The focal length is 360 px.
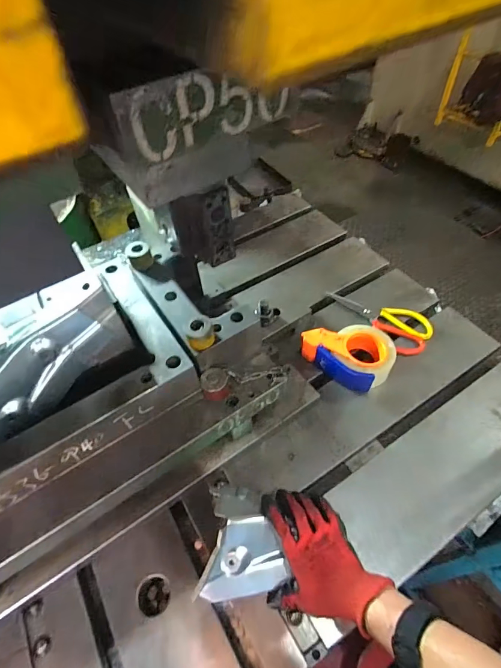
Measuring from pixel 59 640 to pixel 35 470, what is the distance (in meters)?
0.25

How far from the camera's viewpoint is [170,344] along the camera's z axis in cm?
50.7

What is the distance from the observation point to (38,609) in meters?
0.51

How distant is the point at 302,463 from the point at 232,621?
0.782 ft

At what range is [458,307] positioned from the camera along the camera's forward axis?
170.4 centimetres

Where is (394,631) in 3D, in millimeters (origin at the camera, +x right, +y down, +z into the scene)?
(143, 296, 363)

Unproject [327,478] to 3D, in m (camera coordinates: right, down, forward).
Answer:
(0.135, 0.254, 0.640)

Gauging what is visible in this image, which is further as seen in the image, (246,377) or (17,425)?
(246,377)

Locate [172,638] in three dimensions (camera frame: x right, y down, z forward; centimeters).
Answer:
(-10.2, 40.1, 48.0)

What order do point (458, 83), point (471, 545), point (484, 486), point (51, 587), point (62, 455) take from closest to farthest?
point (62, 455)
point (51, 587)
point (484, 486)
point (471, 545)
point (458, 83)

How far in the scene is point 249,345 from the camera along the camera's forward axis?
606 mm

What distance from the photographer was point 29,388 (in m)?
0.48

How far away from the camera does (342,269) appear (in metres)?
0.93

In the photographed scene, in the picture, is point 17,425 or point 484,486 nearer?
point 17,425

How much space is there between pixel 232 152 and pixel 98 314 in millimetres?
284

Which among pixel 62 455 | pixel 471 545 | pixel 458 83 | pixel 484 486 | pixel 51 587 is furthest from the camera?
pixel 458 83

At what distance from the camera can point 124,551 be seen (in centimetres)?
53.6

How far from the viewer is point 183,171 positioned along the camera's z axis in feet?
1.03

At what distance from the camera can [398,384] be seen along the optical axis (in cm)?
68.9

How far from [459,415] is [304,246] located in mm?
518

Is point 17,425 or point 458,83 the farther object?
point 458,83

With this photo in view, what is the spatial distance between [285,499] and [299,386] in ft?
0.67

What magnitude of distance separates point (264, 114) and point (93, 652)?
64.3 centimetres
